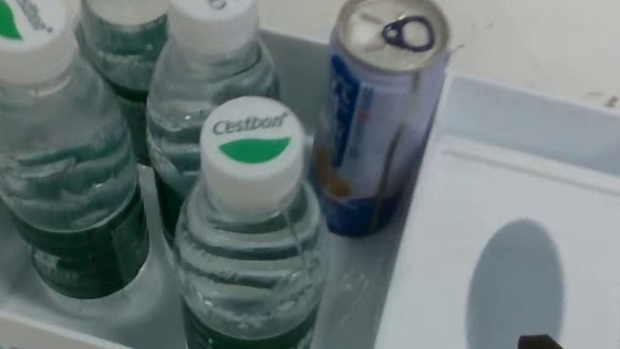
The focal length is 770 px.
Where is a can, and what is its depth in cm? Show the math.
Position in the image: (378, 108)
Edge pixels: (326, 104), (431, 120)
Span in the image = √((431 - 326)² + (120 - 104)²) = 106 px
True span ≈ 4.9 cm
Distance = focal length × true span / span in the image = 770 × 4.9 / 106 = 35.6 cm
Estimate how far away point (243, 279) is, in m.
0.269
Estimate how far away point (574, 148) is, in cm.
40.4
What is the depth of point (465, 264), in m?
0.343
